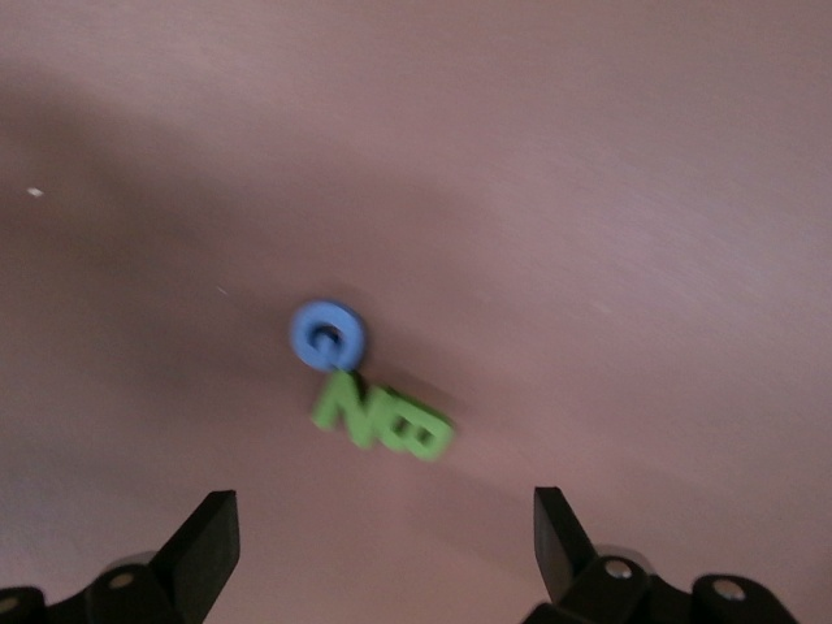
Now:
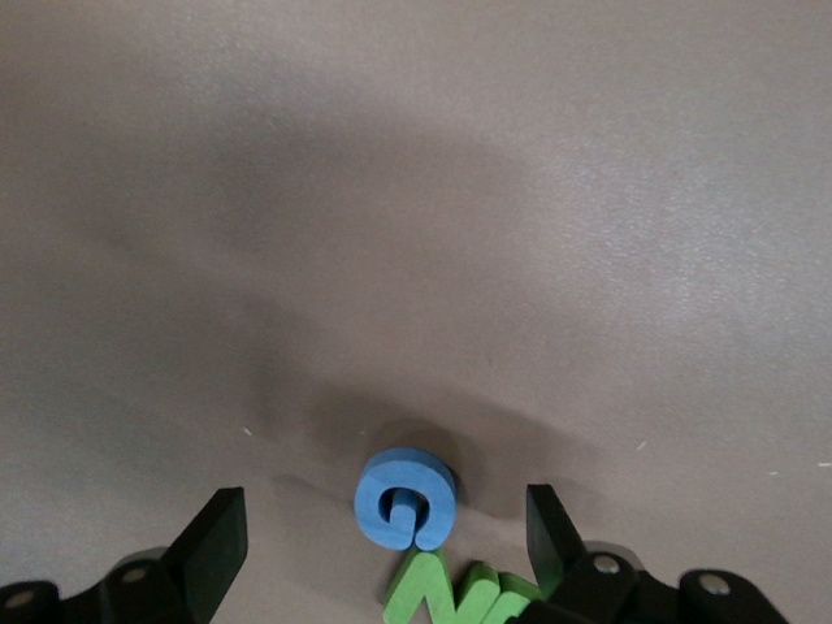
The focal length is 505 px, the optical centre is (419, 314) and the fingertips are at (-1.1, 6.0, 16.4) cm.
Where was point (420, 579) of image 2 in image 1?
[338, 390]
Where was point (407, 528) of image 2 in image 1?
[327, 353]
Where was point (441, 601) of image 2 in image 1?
[354, 408]
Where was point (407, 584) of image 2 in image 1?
[328, 393]
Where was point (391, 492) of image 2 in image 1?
[318, 330]
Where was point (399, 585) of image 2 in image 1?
[323, 397]
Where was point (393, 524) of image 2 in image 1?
[317, 349]
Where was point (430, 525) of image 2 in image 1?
[345, 352]
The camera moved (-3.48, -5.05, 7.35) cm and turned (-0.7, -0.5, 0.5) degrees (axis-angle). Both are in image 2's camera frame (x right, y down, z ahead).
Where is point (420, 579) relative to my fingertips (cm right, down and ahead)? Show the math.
In image 1: (338, 390)
Lens distortion: small
With the camera's turn undone = (338, 390) rotated by (0.7, 0.5, -0.5) degrees = (343, 384)
Shift in y = 384 − 579 = -195 px
Pixels from centre = 384 − 314 = 70 px
Depth = (focal length × move down − pixels from centre × move ahead) / shift = (505 × (-5.05) − 70 × 7.35) / (-195) = (-2550.25 − 514.5) / (-195) = -3064.75 / (-195) = 15.7 cm
Right of the camera = (x − centre x) × depth / focal length = (420 − 419) × 15.7 / 505 = 0.0 cm
Down from the camera = (y − centre y) × depth / focal length = (579 − 314) × 15.7 / 505 = 8.2 cm
From the fingertips = (right, down, depth) − fingertips = (0.0, 8.2, 15.7) − (-1.1, 6.0, 16.4) = (1.1, 2.2, -0.7) cm
Between the fingers? no
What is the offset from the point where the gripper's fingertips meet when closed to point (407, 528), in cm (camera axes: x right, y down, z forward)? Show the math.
In image 1: (327, 353)
Lens distortion: small
With the camera's turn undone = (327, 353) rotated by (0.7, 0.5, -0.5) degrees = (332, 348)
Shift in y = 348 − 528 = -180 px
Pixels from centre = 348 − 314 = 34 px
Depth = (focal length × move down − pixels from centre × move ahead) / shift = (505 × (-5.05) − 34 × 7.35) / (-180) = (-2550.25 − 249.9) / (-180) = -2800.15 / (-180) = 15.6 cm
Right of the camera = (x − centre x) × depth / focal length = (407 − 419) × 15.6 / 505 = -0.4 cm
Down from the camera = (y − centre y) × depth / focal length = (528 − 314) × 15.6 / 505 = 6.6 cm
From the fingertips = (right, down, depth) − fingertips = (-0.4, 6.6, 15.6) − (-1.1, 6.0, 16.4) = (0.7, 0.6, -0.8) cm
Between the fingers? yes
